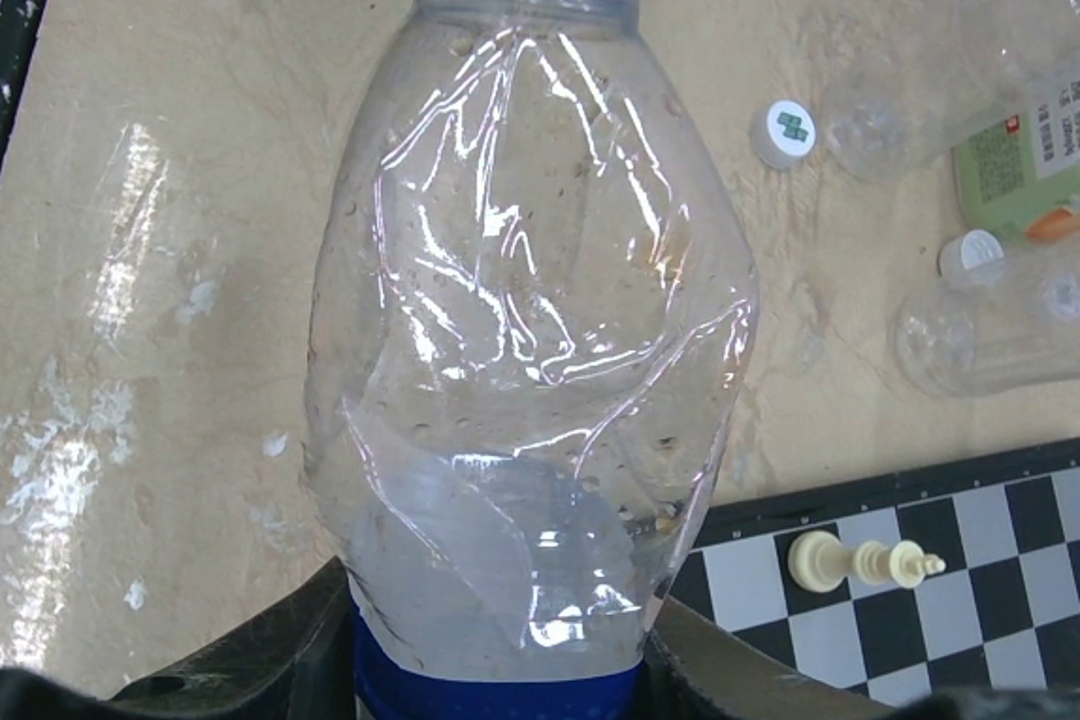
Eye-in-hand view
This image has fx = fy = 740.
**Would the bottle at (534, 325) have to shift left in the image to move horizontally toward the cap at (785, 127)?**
no

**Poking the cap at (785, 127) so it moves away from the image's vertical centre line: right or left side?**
left

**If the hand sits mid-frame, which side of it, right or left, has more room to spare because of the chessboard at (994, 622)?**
left

